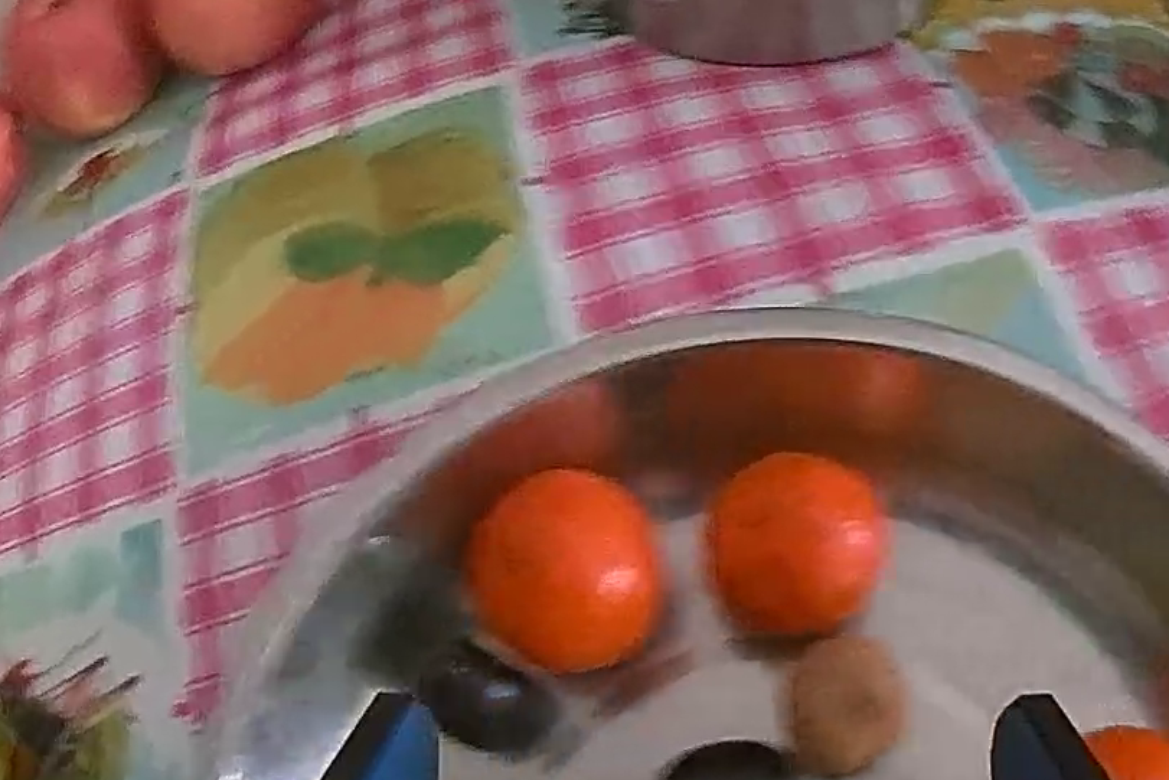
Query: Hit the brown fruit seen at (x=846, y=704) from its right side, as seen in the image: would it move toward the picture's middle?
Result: yes
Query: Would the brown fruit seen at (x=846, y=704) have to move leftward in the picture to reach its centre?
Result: yes
